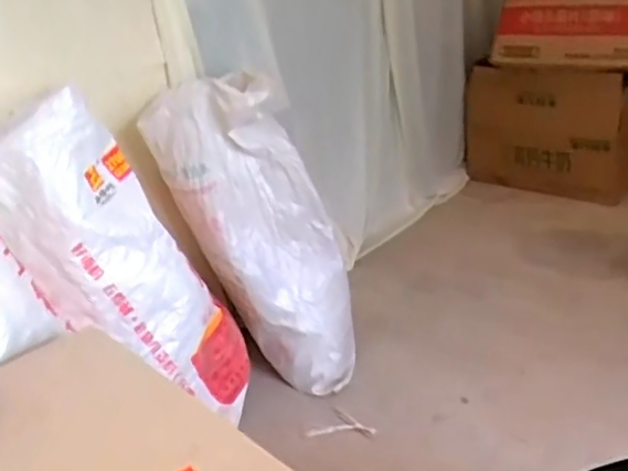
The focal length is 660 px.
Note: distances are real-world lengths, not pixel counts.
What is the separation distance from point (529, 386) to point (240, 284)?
24.84 inches

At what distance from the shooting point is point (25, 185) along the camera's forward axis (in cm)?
99.0

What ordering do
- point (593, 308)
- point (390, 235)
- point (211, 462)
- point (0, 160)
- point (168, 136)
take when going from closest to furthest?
point (211, 462) < point (0, 160) < point (168, 136) < point (593, 308) < point (390, 235)

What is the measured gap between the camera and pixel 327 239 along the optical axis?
1.355m

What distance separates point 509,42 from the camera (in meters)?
1.675

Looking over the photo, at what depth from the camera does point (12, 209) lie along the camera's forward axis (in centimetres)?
100.8

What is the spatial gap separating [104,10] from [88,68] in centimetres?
12.5

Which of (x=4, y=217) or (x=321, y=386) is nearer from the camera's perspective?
(x=4, y=217)

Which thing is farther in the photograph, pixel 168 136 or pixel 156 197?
pixel 156 197

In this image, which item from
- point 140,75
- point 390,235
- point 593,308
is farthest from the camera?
point 390,235

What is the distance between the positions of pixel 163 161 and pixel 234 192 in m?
0.141

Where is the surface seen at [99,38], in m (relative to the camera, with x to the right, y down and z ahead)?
(-0.406, -0.375, 1.259)

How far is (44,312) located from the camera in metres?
0.961

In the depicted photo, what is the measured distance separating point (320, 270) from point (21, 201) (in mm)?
599

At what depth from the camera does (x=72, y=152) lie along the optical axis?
1.019 m

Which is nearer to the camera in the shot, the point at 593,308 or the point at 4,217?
the point at 4,217

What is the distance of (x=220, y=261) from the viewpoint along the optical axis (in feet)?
4.337

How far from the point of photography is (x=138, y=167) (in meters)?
1.397

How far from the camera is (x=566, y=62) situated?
163.1 centimetres

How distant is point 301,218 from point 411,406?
0.433m

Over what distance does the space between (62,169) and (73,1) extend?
41.7 centimetres

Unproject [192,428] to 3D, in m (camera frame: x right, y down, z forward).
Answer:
(-0.130, 0.206, 0.709)

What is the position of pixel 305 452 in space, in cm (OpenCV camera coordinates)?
(-1.7, 41.7, 127.2)
